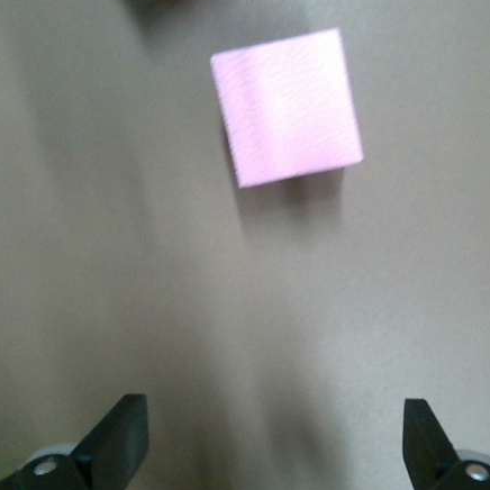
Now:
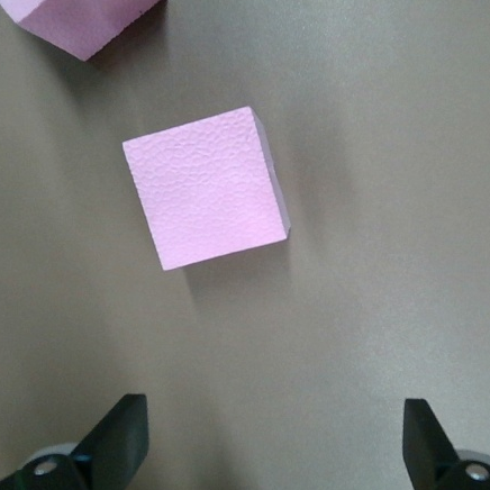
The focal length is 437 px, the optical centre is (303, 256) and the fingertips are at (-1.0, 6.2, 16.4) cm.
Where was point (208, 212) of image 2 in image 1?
[290, 130]
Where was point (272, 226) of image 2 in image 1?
[349, 148]
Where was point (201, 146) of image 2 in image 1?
[288, 65]
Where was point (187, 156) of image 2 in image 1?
[273, 73]
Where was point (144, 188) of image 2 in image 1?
[229, 102]
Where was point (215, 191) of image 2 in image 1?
[298, 109]
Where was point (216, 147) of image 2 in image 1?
[302, 67]
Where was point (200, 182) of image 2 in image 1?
[284, 100]
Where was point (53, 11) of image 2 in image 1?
out of view
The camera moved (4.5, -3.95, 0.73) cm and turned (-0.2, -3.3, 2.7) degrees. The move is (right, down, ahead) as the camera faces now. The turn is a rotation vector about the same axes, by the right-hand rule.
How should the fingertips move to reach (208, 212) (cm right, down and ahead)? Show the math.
Match in image 1: (290, 130)
Lens distortion: small
Without the rotation = (290, 130) rotated by (0.2, 3.3, -2.7) degrees = (309, 129)
Shift in x = 309 − 208 = 101 px
Pixels from centre = 309 − 303 = 6 px
Depth = (focal length × move right − pixels from centre × move ahead) / shift = (437 × 4.5 − 6 × 0.73) / 101 = (1966.5 − 4.38) / 101 = 1962.12 / 101 = 19.4 cm
Right of the camera = (x − centre x) × depth / focal length = (208 − 303) × 19.4 / 437 = -4.2 cm
Down from the camera = (y − centre y) × depth / focal length = (212 − 256) × 19.4 / 437 = -2.0 cm
From the fingertips = (right, down, depth) − fingertips = (-4.2, -2.0, 19.4) − (-1.0, 6.2, 16.4) = (-3.2, -8.2, 3.0) cm
Between the fingers? no
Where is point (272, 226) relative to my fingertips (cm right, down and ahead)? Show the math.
Match in image 1: (349, 148)
Lens distortion: small
Without the rotation = (349, 148) rotated by (0.2, 3.3, -2.7) degrees = (369, 143)
Shift in x = 369 − 272 = 97 px
Pixels from centre = 369 − 303 = 66 px
Depth = (focal length × move right − pixels from centre × move ahead) / shift = (437 × 4.5 − 66 × 0.73) / 97 = (1966.5 − 48.18) / 97 = 1918.32 / 97 = 19.8 cm
Right of the camera = (x − centre x) × depth / focal length = (272 − 303) × 19.8 / 437 = -1.4 cm
Down from the camera = (y − centre y) × depth / focal length = (226 − 256) × 19.8 / 437 = -1.4 cm
From the fingertips = (right, down, depth) − fingertips = (-1.4, -1.4, 19.8) − (-1.0, 6.2, 16.4) = (-0.4, -7.6, 3.4) cm
Between the fingers? no
